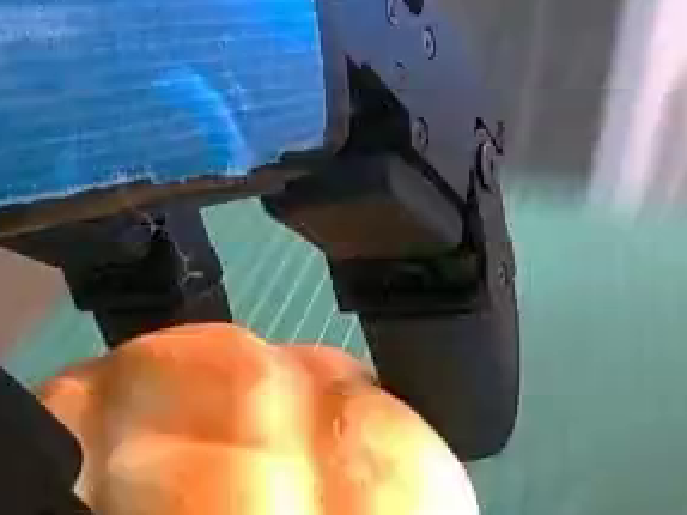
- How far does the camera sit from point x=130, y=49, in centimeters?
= 6.8
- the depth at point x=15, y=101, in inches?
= 2.4
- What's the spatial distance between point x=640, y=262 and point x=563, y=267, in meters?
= 0.035
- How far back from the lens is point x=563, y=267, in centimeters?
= 40.3
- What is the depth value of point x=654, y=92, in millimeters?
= 1189
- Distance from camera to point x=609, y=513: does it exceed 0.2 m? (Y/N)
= Y
